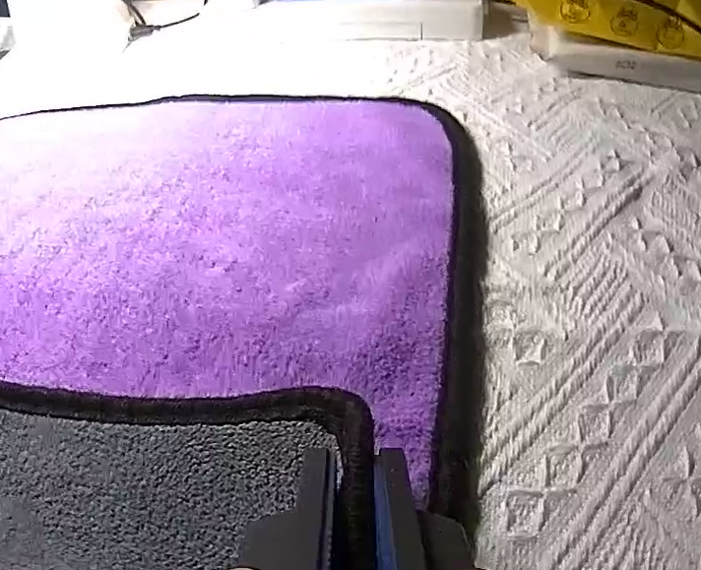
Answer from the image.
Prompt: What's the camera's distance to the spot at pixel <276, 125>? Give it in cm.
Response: About 28.5 centimeters.

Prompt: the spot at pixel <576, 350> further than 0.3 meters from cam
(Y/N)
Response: N.

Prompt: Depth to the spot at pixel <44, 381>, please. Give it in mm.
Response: About 177 millimeters.

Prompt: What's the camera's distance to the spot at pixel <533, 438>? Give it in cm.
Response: About 15.8 centimeters.

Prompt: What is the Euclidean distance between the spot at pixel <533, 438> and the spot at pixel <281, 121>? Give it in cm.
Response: About 19.7 centimeters.

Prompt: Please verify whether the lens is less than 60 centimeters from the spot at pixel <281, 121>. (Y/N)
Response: Y.

